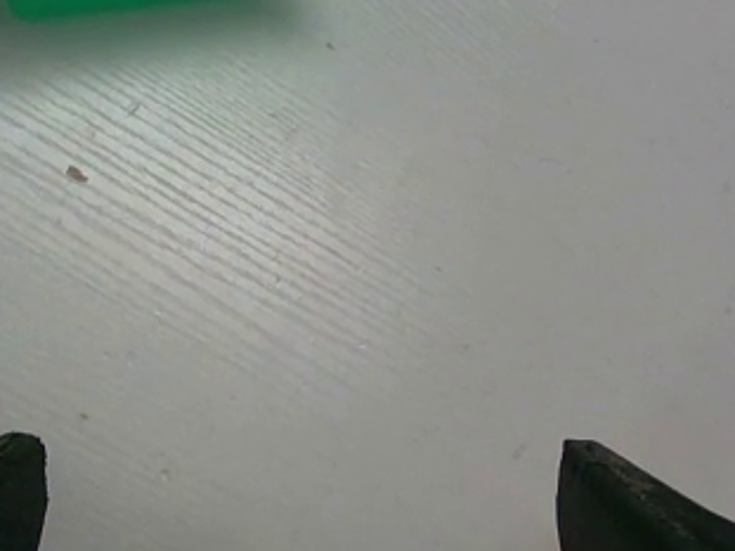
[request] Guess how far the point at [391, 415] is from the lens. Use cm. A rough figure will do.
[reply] 35 cm.
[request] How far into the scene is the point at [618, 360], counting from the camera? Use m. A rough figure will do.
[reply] 0.39 m.
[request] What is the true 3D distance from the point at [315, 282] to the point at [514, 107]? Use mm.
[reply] 108 mm.
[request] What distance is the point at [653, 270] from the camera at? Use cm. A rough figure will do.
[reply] 40 cm.
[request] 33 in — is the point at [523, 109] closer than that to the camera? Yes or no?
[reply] Yes.
